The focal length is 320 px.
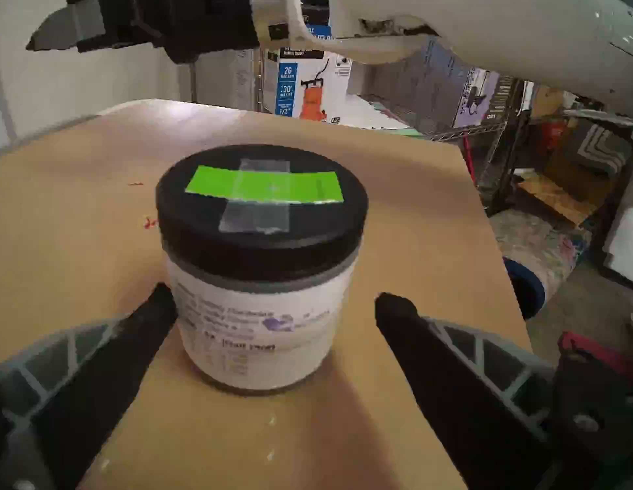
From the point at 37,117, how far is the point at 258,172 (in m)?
1.03

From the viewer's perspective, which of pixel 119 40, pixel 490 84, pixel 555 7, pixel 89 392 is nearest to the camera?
pixel 89 392

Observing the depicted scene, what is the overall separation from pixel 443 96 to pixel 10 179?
1235mm

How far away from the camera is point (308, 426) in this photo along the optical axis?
0.12 meters

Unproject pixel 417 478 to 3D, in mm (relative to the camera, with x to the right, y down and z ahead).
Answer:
(38, 85, 111)

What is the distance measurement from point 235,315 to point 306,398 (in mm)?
58

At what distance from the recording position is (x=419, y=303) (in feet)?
0.60

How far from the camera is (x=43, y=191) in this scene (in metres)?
0.22

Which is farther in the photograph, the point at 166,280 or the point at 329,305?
the point at 166,280

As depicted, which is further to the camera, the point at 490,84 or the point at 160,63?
the point at 490,84

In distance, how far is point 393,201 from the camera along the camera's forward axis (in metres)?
0.27

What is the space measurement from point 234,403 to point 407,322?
3.02 inches

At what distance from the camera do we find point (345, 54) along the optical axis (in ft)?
0.75

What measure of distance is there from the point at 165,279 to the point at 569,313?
1.71 meters

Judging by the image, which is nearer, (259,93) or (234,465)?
(234,465)

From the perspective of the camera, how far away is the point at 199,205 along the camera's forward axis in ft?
0.29

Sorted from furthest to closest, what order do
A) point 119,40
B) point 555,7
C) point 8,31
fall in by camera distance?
point 8,31 → point 119,40 → point 555,7

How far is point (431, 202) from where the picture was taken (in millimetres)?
279

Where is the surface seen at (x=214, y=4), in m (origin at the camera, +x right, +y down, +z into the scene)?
(-0.065, -0.160, 0.184)

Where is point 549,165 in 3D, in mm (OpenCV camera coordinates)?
(1310, -433, 1701)

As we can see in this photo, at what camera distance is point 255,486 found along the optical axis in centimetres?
10.1

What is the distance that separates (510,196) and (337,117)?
122.5cm

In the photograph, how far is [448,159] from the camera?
371 mm
